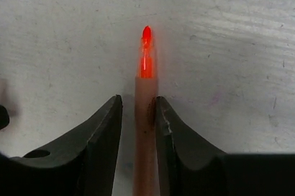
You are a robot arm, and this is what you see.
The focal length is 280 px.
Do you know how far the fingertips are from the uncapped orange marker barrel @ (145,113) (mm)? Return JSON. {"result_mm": 7}
